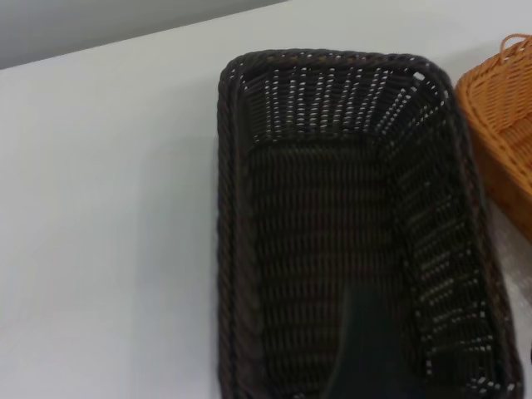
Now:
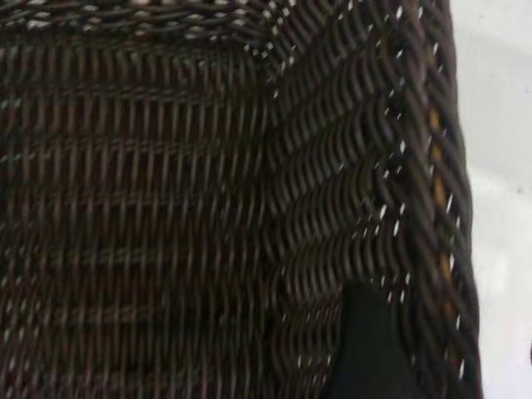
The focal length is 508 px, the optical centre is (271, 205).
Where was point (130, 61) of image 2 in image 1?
[314, 151]
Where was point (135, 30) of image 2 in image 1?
[318, 139]
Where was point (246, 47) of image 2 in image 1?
[367, 139]
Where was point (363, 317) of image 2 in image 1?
on the gripper
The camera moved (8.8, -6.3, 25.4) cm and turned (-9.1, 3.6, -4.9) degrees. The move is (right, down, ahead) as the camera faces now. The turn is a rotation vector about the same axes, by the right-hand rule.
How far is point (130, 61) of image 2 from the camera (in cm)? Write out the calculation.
Match in image 1: (314, 151)
Lens distortion: small
With the camera's turn undone = (314, 151) rotated by (9.1, -3.6, 4.9) degrees = (291, 70)
Disparity in x = 291 - 130 = 161 px
Pixels from centre = 291 - 271 = 20 px
Depth = (focal length · move right - pixels from centre · move ahead) / disparity = (508 · 8.8 - 20 · 25.4) / 161 = (4470.4 - 508) / 161 = 3962.4 / 161 = 24.6 cm
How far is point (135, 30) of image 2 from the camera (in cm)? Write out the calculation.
Match in image 1: (318, 139)
Lens distortion: small
With the camera's turn undone = (318, 139) rotated by (9.1, -3.6, 4.9) degrees = (296, 58)
Disparity in x = 296 - 135 = 161 px
Pixels from centre = 296 - 271 = 25 px
Depth = (focal length · move right - pixels from centre · move ahead) / disparity = (508 · 8.8 - 25 · 25.4) / 161 = (4470.4 - 635) / 161 = 3835.4 / 161 = 23.8 cm
